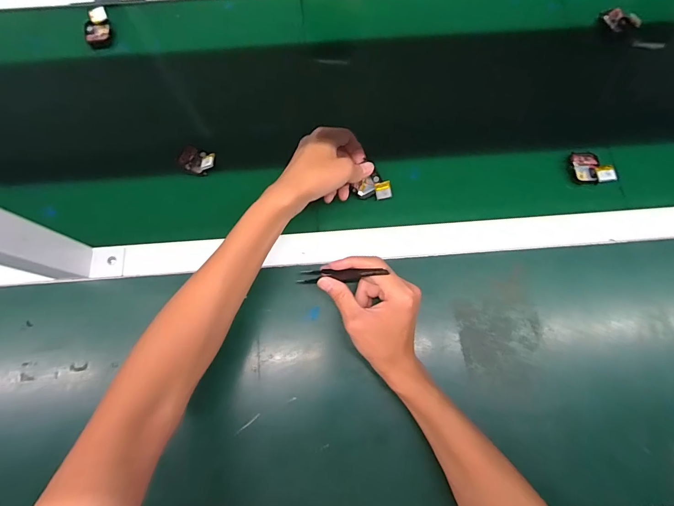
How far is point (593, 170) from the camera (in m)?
0.471
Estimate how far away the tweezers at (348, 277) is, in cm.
39.4
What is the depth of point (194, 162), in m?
0.476
